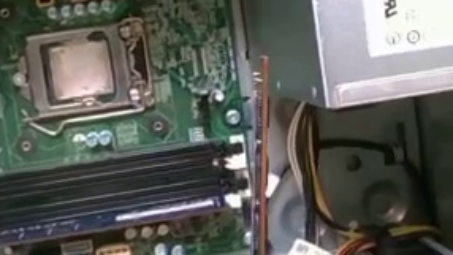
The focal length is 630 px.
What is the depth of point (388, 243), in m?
0.315
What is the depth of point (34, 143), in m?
0.354
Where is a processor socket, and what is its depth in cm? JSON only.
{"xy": [86, 72], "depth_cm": 34.9}
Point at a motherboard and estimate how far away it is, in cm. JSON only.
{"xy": [11, 53], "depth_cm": 35.0}
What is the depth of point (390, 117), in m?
0.384
